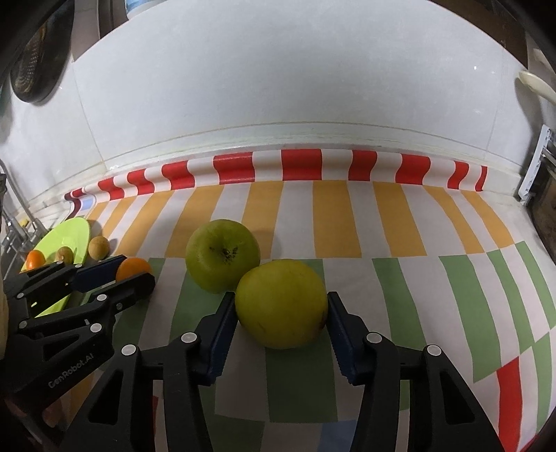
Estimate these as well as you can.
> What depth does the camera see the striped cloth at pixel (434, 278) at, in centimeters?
Around 14.0 centimeters
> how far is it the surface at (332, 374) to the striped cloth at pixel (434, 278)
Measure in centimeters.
Around 11.1 centimeters
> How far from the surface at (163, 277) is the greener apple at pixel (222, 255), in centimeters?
Around 7.9 centimeters
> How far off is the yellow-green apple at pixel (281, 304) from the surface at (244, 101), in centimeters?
Around 20.8 centimeters
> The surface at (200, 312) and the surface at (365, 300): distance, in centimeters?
Around 11.6 centimeters
